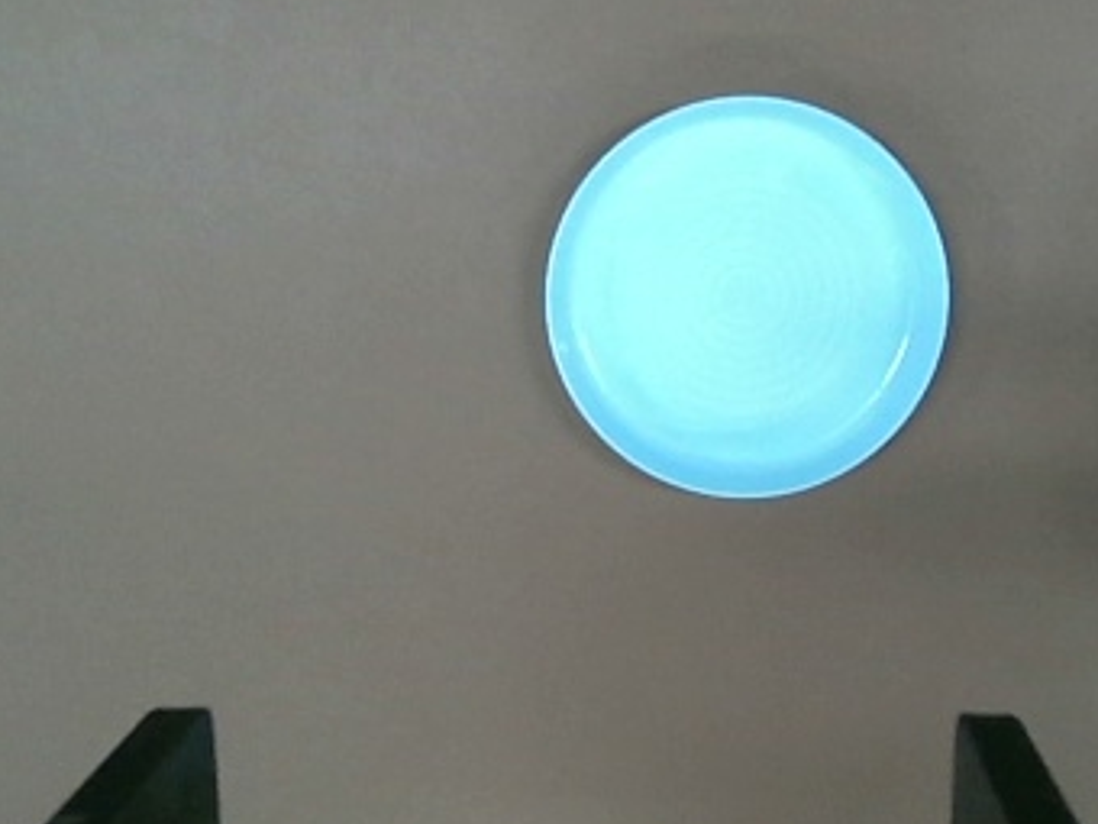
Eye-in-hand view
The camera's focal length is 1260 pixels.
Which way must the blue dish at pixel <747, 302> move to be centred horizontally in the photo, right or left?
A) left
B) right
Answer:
A
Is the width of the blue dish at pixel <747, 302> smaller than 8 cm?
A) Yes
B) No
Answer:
B
